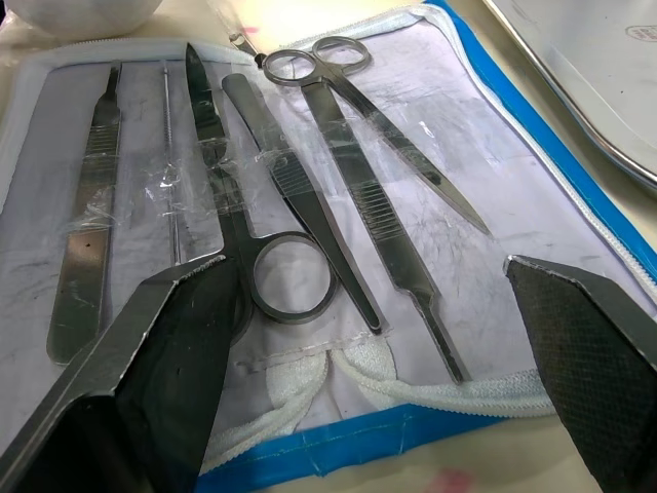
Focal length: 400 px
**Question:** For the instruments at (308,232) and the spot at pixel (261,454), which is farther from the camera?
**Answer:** the instruments at (308,232)

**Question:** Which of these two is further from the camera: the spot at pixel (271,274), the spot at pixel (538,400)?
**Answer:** the spot at pixel (271,274)

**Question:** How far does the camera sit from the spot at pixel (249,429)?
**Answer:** 8.7 cm

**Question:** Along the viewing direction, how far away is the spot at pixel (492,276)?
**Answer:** 10.9 cm

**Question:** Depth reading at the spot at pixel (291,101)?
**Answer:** 15.2 cm

